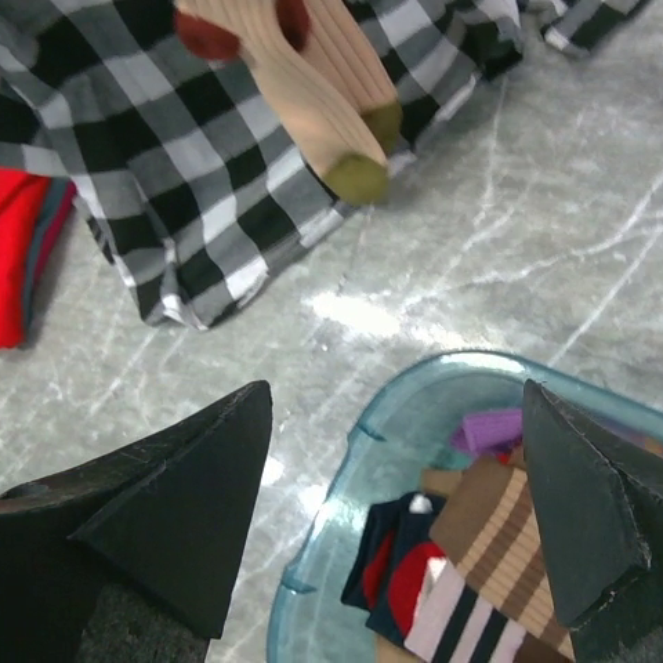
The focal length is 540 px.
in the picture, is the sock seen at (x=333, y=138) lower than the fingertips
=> no
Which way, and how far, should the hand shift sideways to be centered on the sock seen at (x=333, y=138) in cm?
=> 5.3 to the left
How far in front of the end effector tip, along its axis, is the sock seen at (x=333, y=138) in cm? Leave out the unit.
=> 26.9
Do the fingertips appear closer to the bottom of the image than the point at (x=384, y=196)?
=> yes
